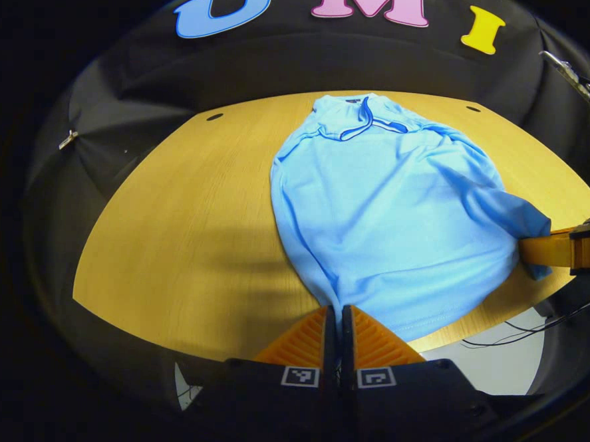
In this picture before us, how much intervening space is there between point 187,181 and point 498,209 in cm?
40.4

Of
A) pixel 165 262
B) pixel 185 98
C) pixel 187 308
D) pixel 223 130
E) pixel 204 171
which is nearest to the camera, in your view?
pixel 187 308

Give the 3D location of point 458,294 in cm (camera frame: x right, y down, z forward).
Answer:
(11.9, 6.6, 11.6)

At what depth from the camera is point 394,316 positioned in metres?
0.120

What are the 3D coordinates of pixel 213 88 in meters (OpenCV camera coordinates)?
(-0.301, -0.479, 0.536)

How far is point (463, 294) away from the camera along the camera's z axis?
0.115 meters

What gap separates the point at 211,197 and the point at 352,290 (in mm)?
203

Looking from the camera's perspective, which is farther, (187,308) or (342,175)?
(342,175)

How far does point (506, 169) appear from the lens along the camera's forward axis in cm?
20.0

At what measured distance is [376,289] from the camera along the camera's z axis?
5.24 inches

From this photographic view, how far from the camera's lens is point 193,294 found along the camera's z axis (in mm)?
164

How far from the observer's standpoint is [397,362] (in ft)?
0.210

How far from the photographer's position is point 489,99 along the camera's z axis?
0.431m

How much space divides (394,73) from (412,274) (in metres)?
0.698

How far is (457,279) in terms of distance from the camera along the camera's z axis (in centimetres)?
12.1

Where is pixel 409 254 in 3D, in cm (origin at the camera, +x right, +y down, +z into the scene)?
(8.9, 3.1, 14.9)

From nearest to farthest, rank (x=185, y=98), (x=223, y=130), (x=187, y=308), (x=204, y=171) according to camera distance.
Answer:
(x=187, y=308)
(x=204, y=171)
(x=223, y=130)
(x=185, y=98)

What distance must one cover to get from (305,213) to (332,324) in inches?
4.70

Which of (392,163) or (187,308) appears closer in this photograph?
(187,308)

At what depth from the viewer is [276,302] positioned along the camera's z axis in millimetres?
149

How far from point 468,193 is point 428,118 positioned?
0.301m

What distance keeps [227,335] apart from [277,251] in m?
0.091

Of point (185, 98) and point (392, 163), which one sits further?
point (185, 98)
